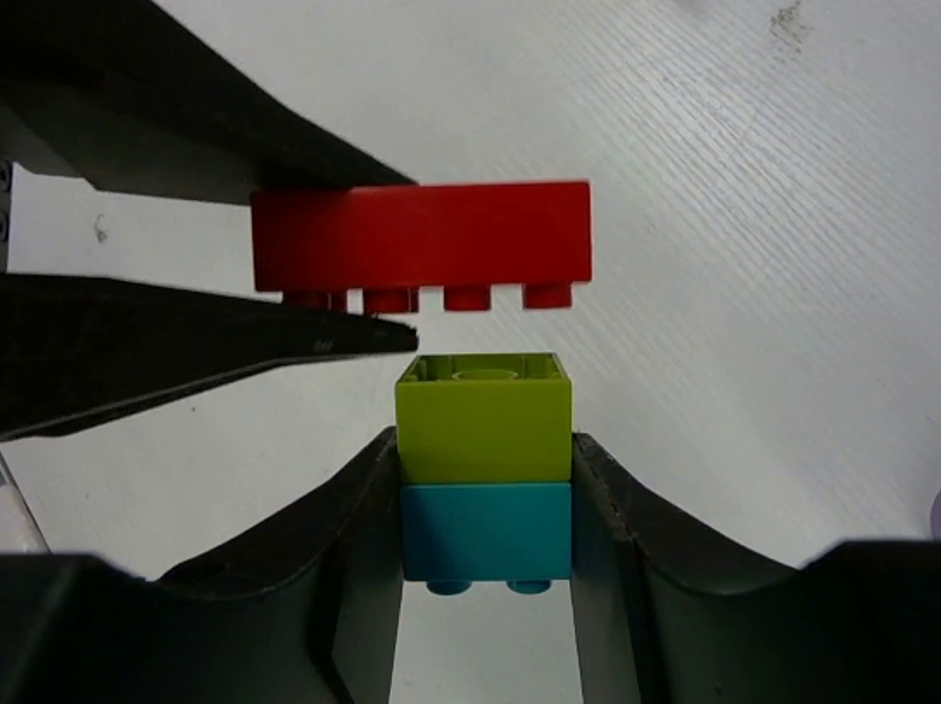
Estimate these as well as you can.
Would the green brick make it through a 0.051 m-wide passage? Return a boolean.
true

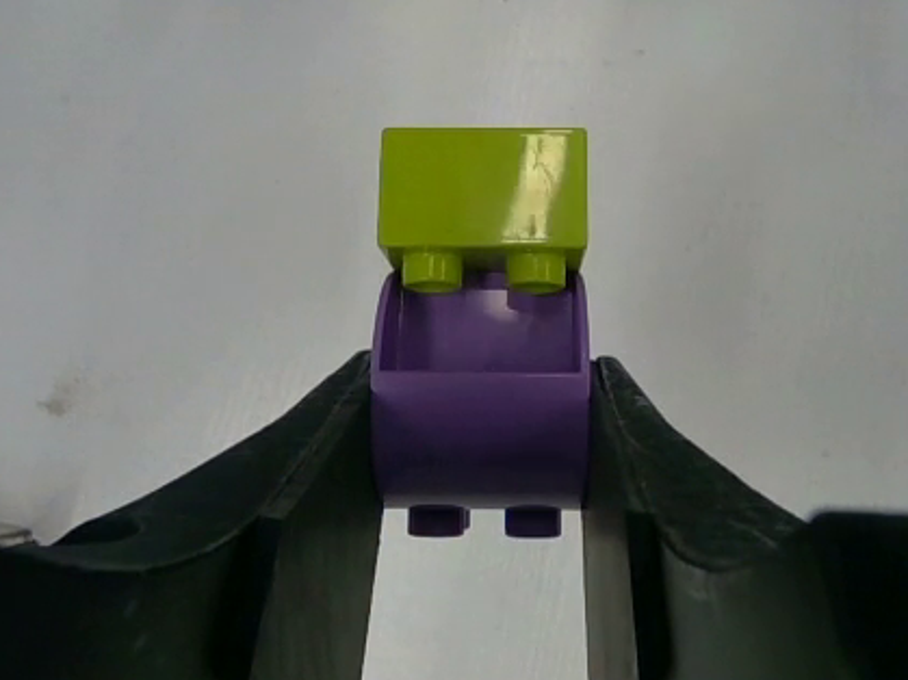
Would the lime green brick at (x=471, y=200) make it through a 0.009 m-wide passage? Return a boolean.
false

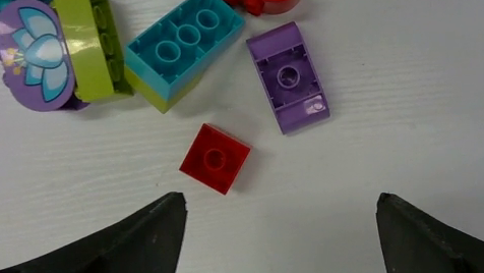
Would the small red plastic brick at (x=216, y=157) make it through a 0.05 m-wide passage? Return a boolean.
true

